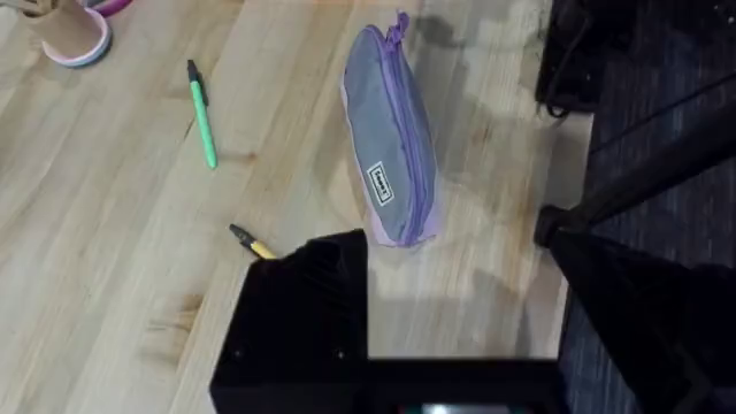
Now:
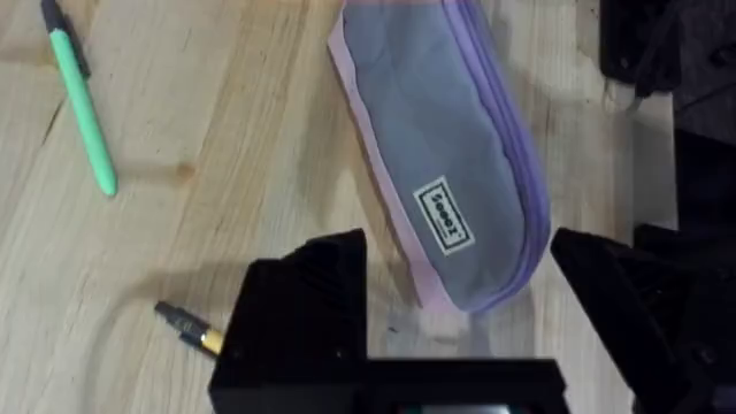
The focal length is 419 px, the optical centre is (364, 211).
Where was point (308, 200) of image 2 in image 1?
[318, 177]
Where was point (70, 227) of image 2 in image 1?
[193, 183]
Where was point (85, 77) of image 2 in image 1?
[206, 106]
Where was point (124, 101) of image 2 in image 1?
[225, 118]
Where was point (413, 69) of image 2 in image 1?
[367, 101]
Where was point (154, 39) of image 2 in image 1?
[243, 84]
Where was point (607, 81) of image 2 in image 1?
[539, 105]
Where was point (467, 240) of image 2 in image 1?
[391, 197]
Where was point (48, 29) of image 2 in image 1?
[190, 80]
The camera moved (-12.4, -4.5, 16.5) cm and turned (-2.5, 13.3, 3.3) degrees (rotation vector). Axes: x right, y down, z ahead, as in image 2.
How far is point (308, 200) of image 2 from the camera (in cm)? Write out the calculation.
Match in image 1: (318, 177)
Lens distortion: small
Without the rotation = (318, 177) rotated by (2.5, -13.3, -3.3) degrees = (212, 162)
Shift in x = 212 - 308 = -96 px
Pixels from centre = 212 - 364 = -152 px
Depth = (focal length * move right - pixels from centre * move ahead) / shift = (419 * (-12.4) - (-152) * 16.5) / (-96) = (-5195.6 - (-2508)) / (-96) = -2687.6 / (-96) = 28.0 cm
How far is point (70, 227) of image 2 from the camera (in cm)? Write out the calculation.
Match in image 1: (193, 183)
Lens distortion: small
Without the rotation = (193, 183) rotated by (2.5, -13.3, -3.3) degrees = (62, 174)
Shift in y = 174 - 227 = -53 px
Pixels from centre = 174 - 211 = -37 px
Depth = (focal length * move down - pixels from centre * move ahead) / shift = (419 * (-4.5) - (-37) * 16.5) / (-53) = (-1885.5 - (-610.5)) / (-53) = -1275 / (-53) = 24.1 cm
